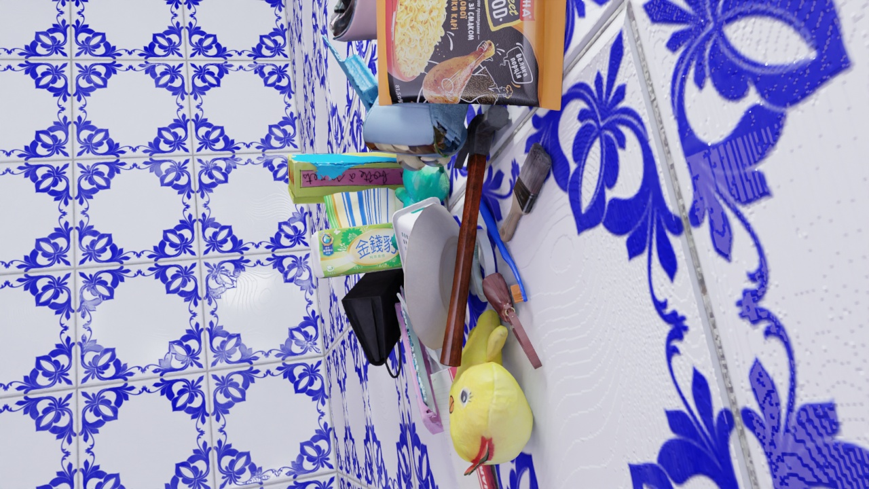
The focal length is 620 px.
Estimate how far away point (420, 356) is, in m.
1.02
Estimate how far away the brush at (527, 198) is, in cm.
68.2
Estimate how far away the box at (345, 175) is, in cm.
112.3
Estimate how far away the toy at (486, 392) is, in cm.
74.2
